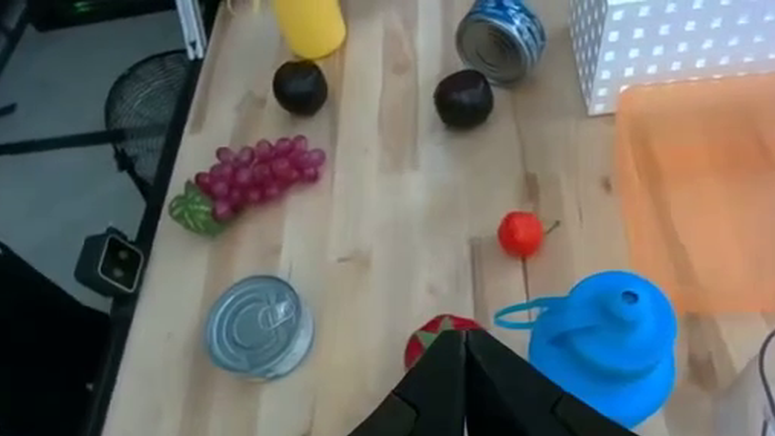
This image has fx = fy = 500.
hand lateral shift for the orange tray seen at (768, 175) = right by 288 millimeters
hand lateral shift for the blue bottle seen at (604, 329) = right by 63 millimeters
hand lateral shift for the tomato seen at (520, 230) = right by 67 millimeters
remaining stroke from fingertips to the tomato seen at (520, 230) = 294 millimeters
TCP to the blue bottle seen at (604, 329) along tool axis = 87 millimeters
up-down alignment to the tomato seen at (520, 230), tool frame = down by 54 millimeters
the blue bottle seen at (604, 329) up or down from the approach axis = down
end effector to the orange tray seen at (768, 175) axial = 335 millimeters
